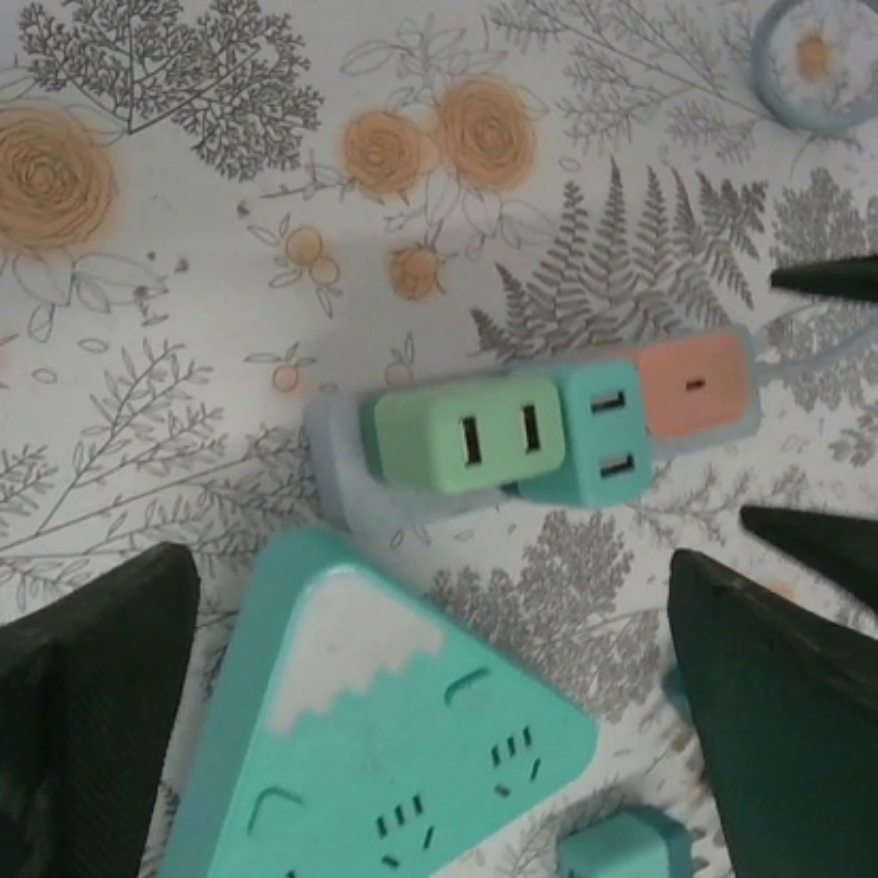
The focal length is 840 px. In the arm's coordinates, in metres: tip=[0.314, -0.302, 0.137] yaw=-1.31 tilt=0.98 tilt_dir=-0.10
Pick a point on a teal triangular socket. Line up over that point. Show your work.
Teal triangular socket: pixel (391, 736)
Where the gripper would land: (245, 525)
Gap right in the image ~ 0.033 m
Gap up in the image ~ -0.059 m
Image right, in the arm's axes = (cos(yaw), sin(yaw)) = (cos(-1.31), sin(-1.31)) = (0.258, -0.966)
Image up, in the arm's axes = (-sin(yaw), cos(yaw)) = (0.966, 0.258)
Move = gap right * image right + gap up * image up = 0.033 * (0.258, -0.966) + (-0.059) * (0.966, 0.258) = (-0.048, -0.047) m
New position = tip + move = (0.314, -0.302) + (-0.048, -0.047) = (0.266, -0.349) m
Length of the move = sqrt((-0.048)**2 + (-0.047)**2) = 0.067 m
Lined up to begin with (within 0.02 m)? 0.067 >= 0.02, so no
